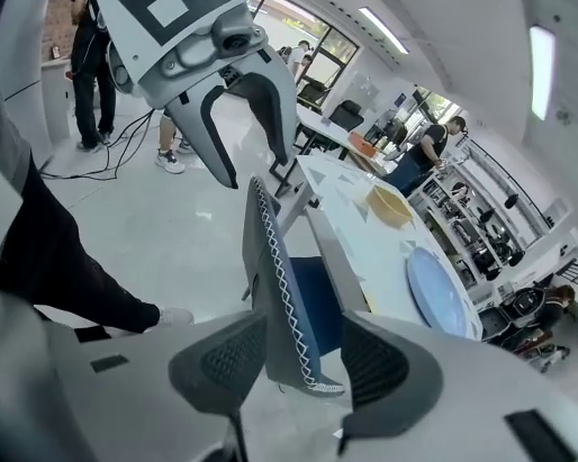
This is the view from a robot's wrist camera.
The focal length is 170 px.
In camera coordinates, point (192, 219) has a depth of 106.6 centimetres.
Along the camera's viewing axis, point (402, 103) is 371.5 centimetres out.
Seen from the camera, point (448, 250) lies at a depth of 157.2 centimetres.
